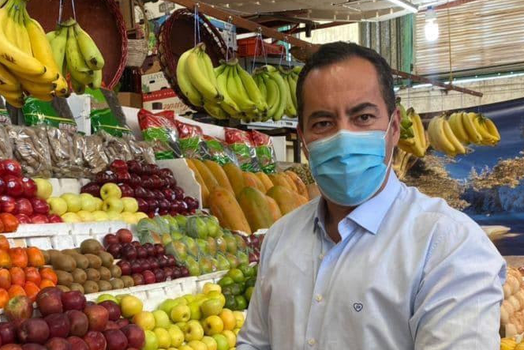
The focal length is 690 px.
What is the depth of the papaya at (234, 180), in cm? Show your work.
Endpoints: (226, 164), (240, 193)
Actual span ≈ 28.1 cm
Span in pixels = sqrt((240 - 226)^2 + (193 - 164)^2) = 32 px
Distance = focal length * actual span / span in pixels = 690 * 28.1 / 32 = 605.9 cm
